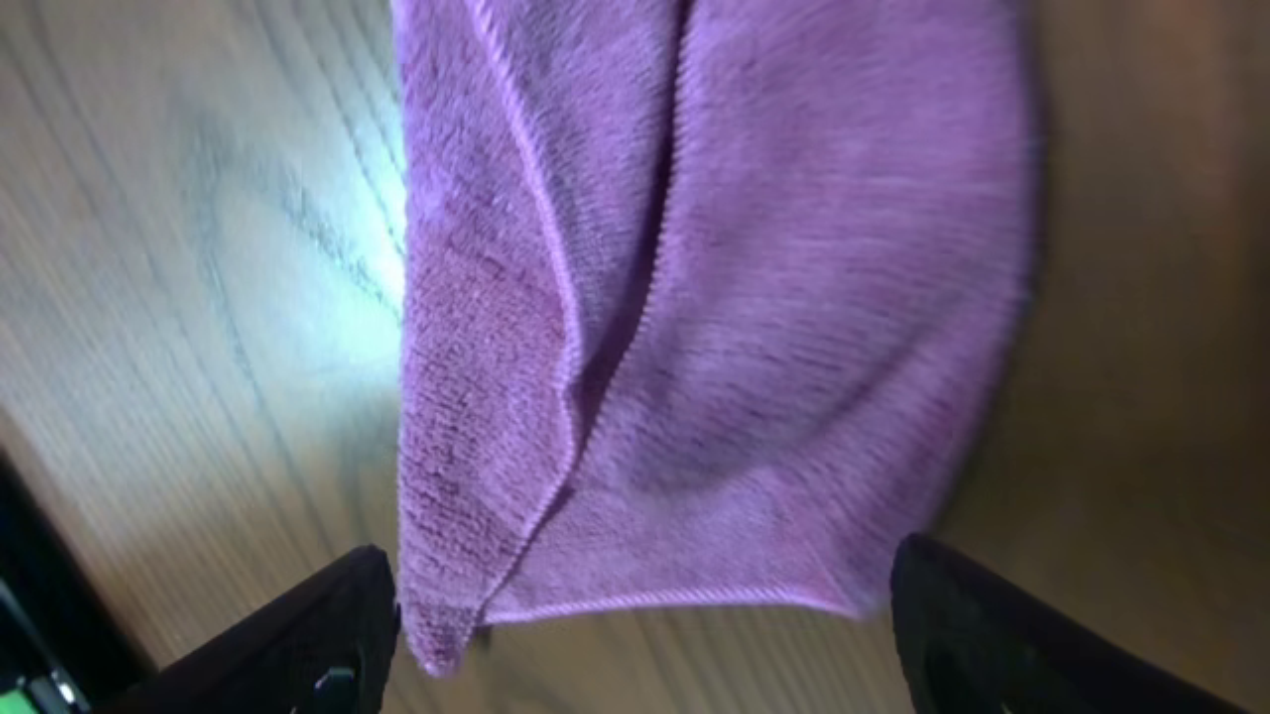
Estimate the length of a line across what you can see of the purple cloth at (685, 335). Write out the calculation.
True size ≈ 15.7 cm
Endpoints: (405, 337), (1011, 333)
Size in the image = √((1011 − 405)² + (337 − 333)²) = 606 px
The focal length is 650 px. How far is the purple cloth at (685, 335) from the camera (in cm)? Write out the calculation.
Distance from the camera = focal length × true size / size in the image = 650 × 15.7 / 606 = 16.8 cm
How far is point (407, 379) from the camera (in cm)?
18.8
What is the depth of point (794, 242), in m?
0.15
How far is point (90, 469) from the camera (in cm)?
24.1
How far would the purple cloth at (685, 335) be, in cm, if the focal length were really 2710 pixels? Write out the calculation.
Distance from the camera = focal length × true size / size in the image = 2710 × 15.7 / 606 = 70.2 cm
